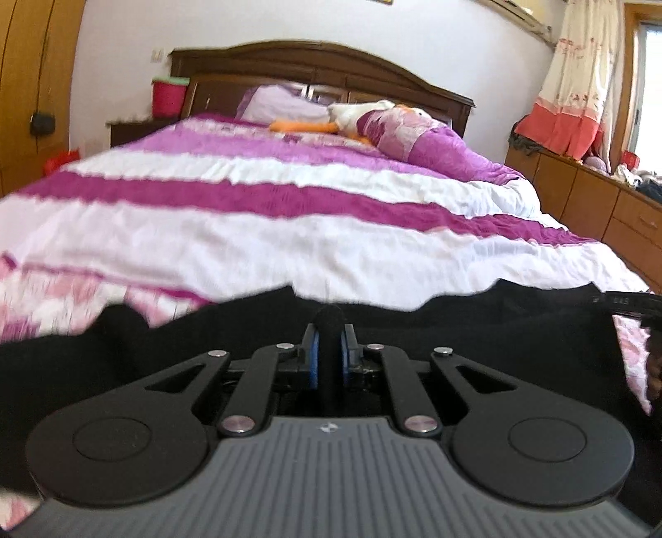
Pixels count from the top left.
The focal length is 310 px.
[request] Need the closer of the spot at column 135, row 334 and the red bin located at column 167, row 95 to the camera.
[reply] The spot at column 135, row 334 is closer.
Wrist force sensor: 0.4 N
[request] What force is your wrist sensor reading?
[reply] 0.4 N
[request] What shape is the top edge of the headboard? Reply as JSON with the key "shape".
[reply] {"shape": "arched"}
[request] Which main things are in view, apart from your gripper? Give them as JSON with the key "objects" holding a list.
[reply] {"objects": ["bed", "headboard", "striped bedding", "pillow", "black cloth", "red bucket", "curtain", "wooden cabinet", "window"]}
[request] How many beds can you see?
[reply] I can see one bed.
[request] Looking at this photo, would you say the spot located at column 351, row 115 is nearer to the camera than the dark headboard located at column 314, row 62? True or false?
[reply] True
